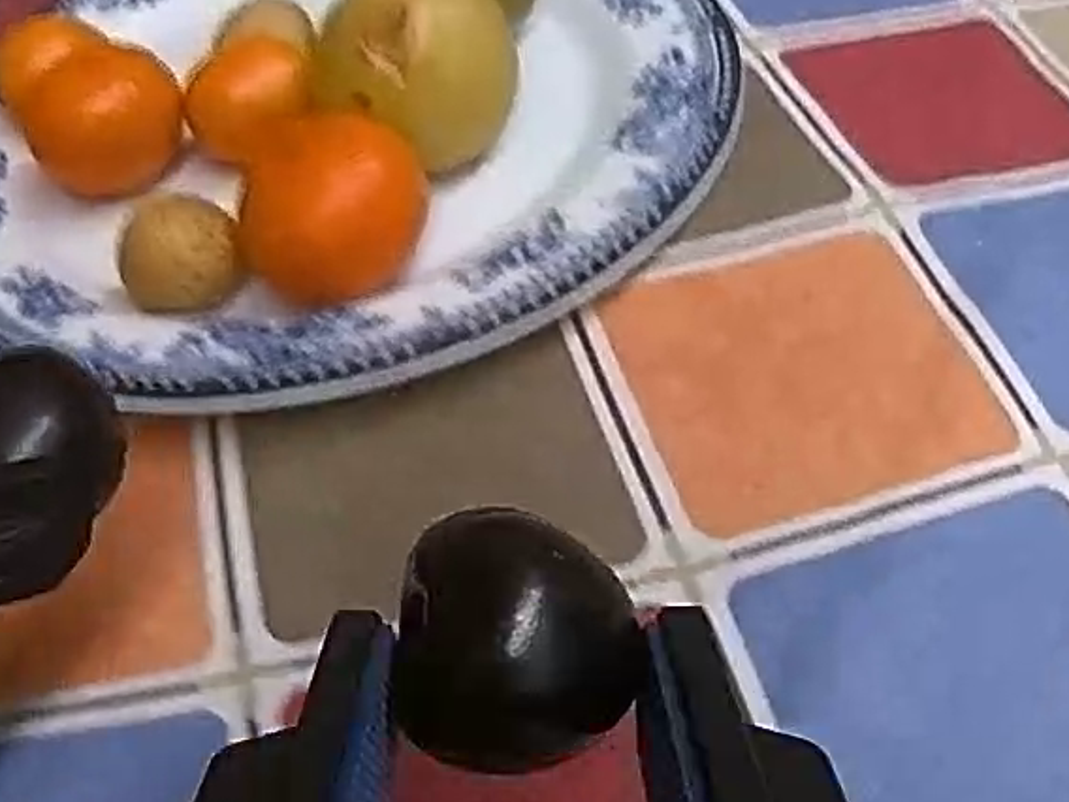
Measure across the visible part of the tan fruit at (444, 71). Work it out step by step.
Physical span: about 4.5 cm
Endpoints: (335, 8), (509, 110)
Span in the image = sqrt((509 - 335)^2 + (110 - 8)^2) = 202 px
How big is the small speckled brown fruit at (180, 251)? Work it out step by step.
Physical span: about 2.5 cm
Endpoints: (180, 194), (180, 313)
Span in the image = 313 - 194 = 119 px
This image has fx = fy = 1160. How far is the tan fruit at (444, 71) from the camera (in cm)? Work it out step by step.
Distance = focal length * physical span / span in the image = 1160 * 4.5 / 202 = 25.8 cm
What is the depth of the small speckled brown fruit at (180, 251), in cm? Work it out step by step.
Distance = focal length * physical span / span in the image = 1160 * 2.5 / 119 = 24.4 cm
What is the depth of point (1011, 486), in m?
0.198
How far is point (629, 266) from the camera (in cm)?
23.0
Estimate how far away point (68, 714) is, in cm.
18.3
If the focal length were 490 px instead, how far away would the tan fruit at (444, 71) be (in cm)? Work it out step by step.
Distance = focal length * physical span / span in the image = 490 * 4.5 / 202 = 10.9 cm
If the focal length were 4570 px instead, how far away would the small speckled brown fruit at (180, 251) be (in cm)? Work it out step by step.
Distance = focal length * physical span / span in the image = 4570 * 2.5 / 119 = 96.0 cm
